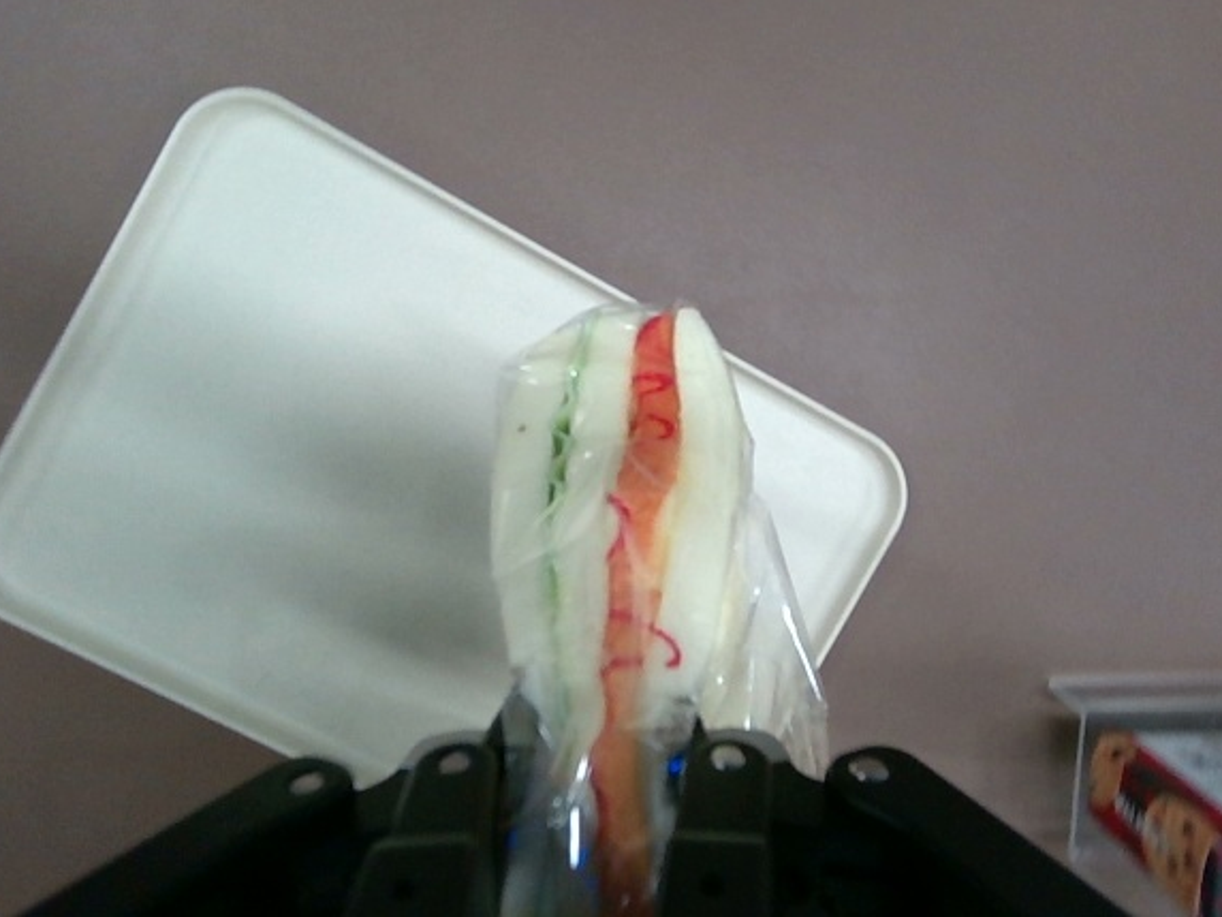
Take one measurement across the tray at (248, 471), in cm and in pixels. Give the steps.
Physical span ≈ 27.2 cm
Edges: (181, 701), (454, 200)
Span in pixels = √((454 - 181)² + (701 - 200)²) = 571 px
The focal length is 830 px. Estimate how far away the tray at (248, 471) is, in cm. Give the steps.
Depth = focal length · physical span / span in pixels = 830 · 27.2 / 571 = 39.5 cm
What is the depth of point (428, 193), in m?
0.383
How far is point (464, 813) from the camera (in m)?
0.101
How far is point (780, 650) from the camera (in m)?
0.157
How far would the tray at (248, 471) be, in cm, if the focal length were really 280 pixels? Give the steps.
Depth = focal length · physical span / span in pixels = 280 · 27.2 / 571 = 13.3 cm
